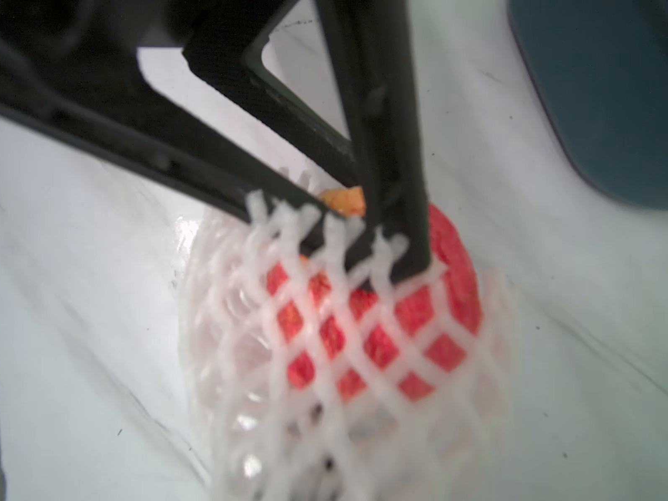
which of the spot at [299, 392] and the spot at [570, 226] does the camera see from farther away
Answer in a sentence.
The spot at [570, 226] sits farther back.
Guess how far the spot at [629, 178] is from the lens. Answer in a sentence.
I'd estimate 123 mm.
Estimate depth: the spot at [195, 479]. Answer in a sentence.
It's about 123 mm away.
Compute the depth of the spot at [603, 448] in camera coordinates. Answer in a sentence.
The camera is 128 mm from the spot at [603, 448].
